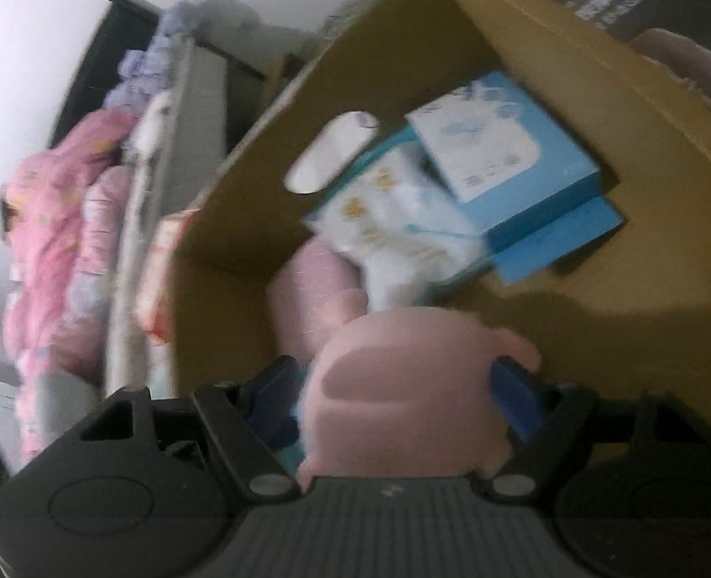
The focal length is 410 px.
Tell me if the spot at (519, 249) is farther away than the box at pixel (663, 273).
Answer:
yes
